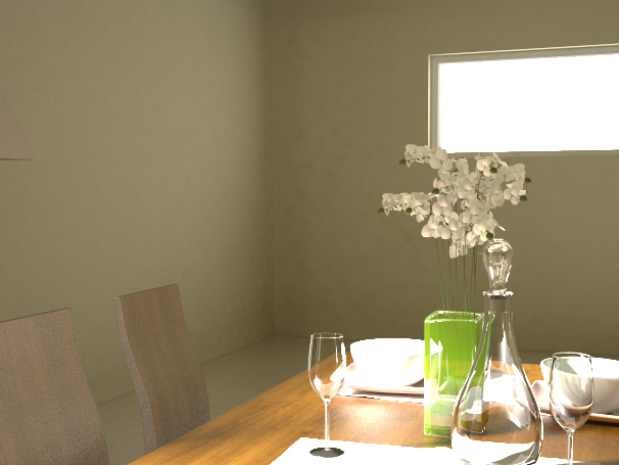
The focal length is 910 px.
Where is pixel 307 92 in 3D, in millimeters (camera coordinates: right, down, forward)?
(-14, -1197, 7788)

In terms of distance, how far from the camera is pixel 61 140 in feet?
16.6

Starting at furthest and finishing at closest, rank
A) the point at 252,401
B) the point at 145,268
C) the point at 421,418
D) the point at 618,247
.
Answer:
the point at 618,247, the point at 145,268, the point at 252,401, the point at 421,418

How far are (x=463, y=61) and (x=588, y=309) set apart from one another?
7.25 feet

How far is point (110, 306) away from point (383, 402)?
143 inches

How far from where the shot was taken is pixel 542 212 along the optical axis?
715 centimetres

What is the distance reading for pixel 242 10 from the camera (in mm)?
7284

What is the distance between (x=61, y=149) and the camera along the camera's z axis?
16.6 ft

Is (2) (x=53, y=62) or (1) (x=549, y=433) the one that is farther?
(2) (x=53, y=62)

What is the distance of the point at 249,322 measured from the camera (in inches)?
295

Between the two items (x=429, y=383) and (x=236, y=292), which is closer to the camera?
(x=429, y=383)

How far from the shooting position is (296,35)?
7.80 m

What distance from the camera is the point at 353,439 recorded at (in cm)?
186

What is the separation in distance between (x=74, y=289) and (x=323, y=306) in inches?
120

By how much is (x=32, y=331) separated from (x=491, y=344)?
110 cm

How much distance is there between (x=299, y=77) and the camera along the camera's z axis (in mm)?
7805

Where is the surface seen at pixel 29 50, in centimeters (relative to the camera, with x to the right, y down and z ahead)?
(-148, -96, 479)

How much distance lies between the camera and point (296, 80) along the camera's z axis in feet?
25.6

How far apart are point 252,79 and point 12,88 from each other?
3.05 meters

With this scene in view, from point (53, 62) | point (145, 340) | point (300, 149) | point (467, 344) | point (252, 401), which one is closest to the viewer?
point (467, 344)

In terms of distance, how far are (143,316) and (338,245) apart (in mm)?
5259

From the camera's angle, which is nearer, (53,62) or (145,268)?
(53,62)

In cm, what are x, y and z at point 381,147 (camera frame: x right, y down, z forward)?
(60, -71, 758)
